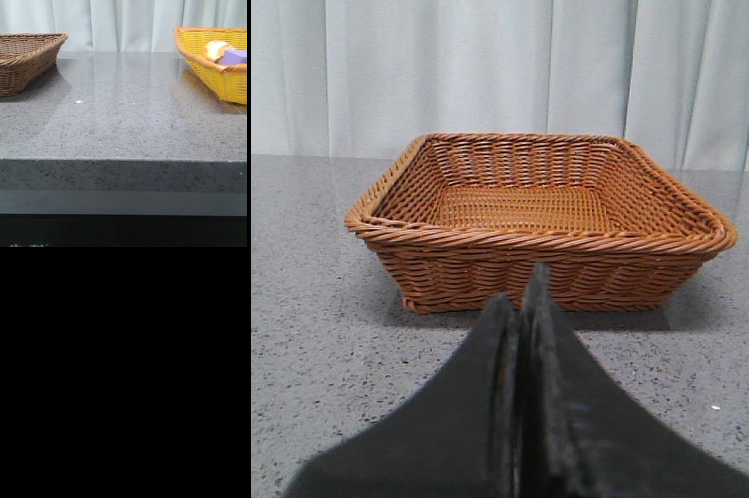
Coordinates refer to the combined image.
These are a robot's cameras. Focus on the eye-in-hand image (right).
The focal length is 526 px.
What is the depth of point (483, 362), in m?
0.080
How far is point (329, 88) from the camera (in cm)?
75.3
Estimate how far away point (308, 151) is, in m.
0.785
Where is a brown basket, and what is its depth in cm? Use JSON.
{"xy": [541, 241], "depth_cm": 29.9}
